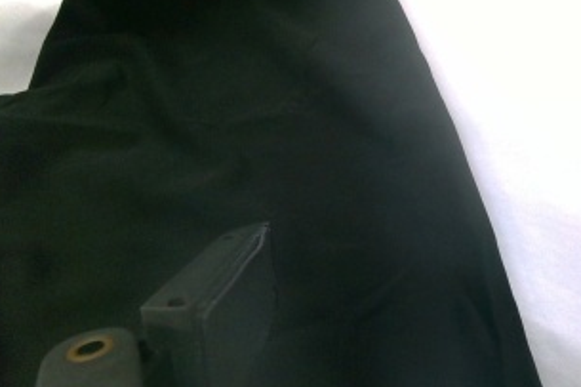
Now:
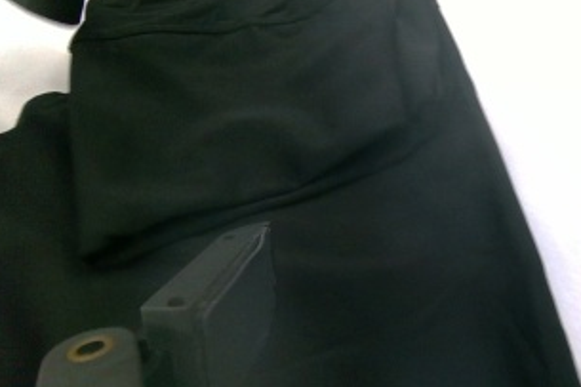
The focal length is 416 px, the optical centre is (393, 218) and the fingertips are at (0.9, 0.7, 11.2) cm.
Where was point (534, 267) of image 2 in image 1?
[490, 248]
